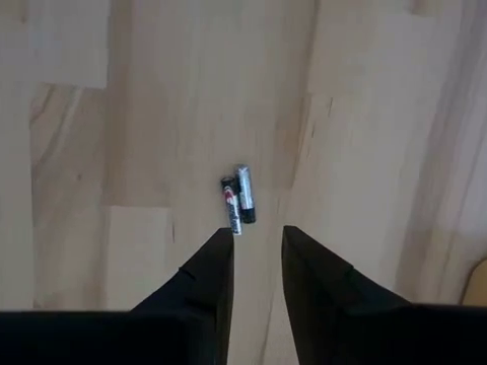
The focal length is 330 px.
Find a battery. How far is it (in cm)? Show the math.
Location: (228, 183)
Endpoints: (229, 176), (233, 233)
Span in pixels = √((233 - 229)² + (233 - 176)²) = 57 px
Actual span ≈ 4.4 cm
Depth = focal length × actual span / span in pixels = 330 × 4.4 / 57 = 25.5 cm
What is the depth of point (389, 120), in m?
0.255
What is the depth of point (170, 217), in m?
0.242
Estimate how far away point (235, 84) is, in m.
0.229
